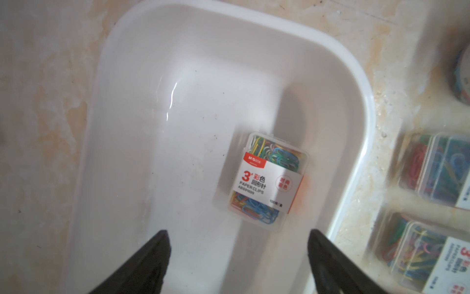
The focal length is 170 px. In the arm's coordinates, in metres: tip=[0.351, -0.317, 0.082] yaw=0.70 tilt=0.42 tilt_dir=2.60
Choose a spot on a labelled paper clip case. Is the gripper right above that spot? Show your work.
Labelled paper clip case: pixel (273, 165)
Going straight down, the gripper lands at: (245, 204)
Error right in the picture ≈ 0.023 m
Error up in the picture ≈ 0.033 m
Picture right, in the arm's axes = (cos(yaw), sin(yaw)) = (cos(0.70), sin(0.70)) = (0.765, 0.644)
Picture up, in the arm's axes = (-sin(yaw), cos(yaw)) = (-0.644, 0.765)
Move = error right × picture right + error up × picture up = 0.023 × (0.765, 0.644) + 0.033 × (-0.644, 0.765) = (-0.004, 0.040) m
Goal = tip + move = (0.351, -0.317) + (-0.004, 0.040) = (0.347, -0.277) m
Length of the move = √((-0.004)² + 0.040²) = 0.040 m
Lined up (within 0.02 m)? 0.040 ≥ 0.02, so no
